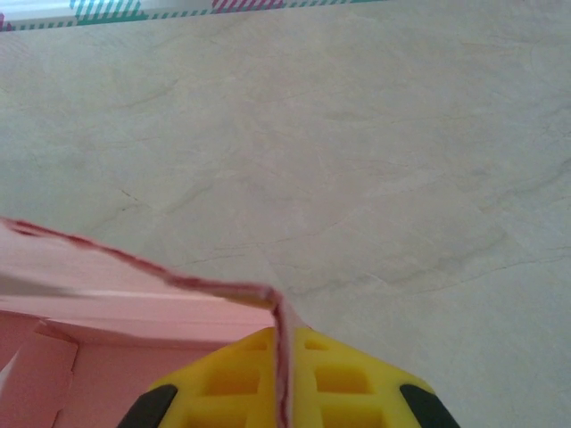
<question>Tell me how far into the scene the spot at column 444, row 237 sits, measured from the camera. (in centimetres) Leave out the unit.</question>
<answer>23.9</answer>
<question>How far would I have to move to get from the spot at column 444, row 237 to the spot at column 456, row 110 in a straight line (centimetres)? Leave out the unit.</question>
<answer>13.0</answer>
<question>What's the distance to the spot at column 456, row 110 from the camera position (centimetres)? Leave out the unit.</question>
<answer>30.2</answer>
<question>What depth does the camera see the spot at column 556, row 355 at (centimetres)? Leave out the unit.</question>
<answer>19.6</answer>
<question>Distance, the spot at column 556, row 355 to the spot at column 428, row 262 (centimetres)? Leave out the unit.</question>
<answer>8.3</answer>
